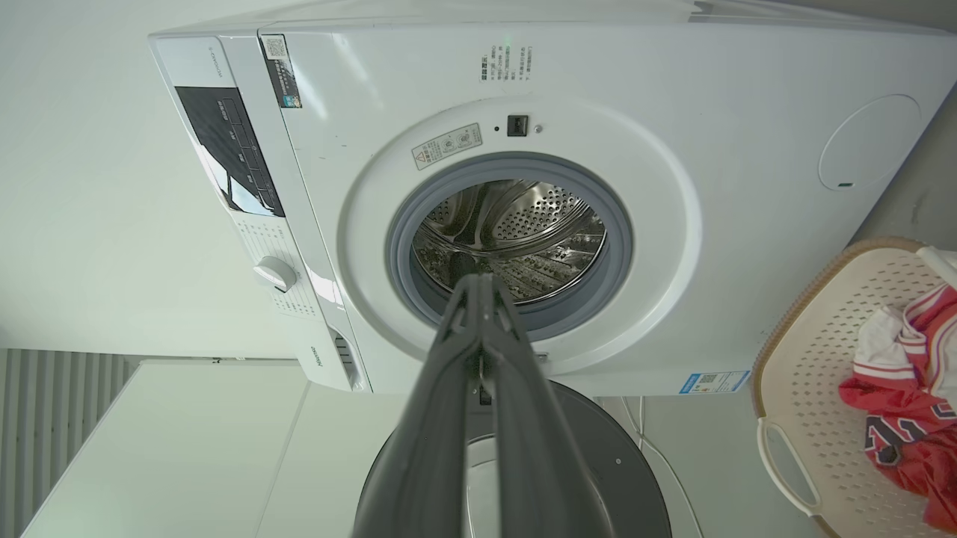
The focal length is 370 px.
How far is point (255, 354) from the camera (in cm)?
154.6
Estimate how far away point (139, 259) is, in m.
1.20
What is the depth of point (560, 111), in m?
0.39
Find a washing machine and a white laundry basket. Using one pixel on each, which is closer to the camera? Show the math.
Washing machine: at (636, 154), depth ~ 41.6 cm
White laundry basket: at (885, 270), depth ~ 37.1 cm
Comparison: 37.1 < 41.6
Answer: white laundry basket
